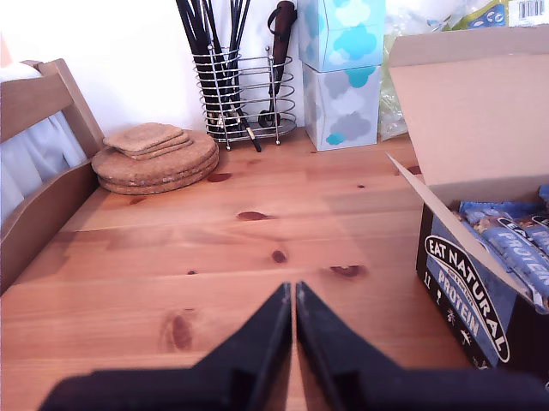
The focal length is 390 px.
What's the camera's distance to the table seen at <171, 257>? The table seen at <171, 257> sits about 16.9 inches away.
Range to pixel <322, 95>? 24.1 inches.
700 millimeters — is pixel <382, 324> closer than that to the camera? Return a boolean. True
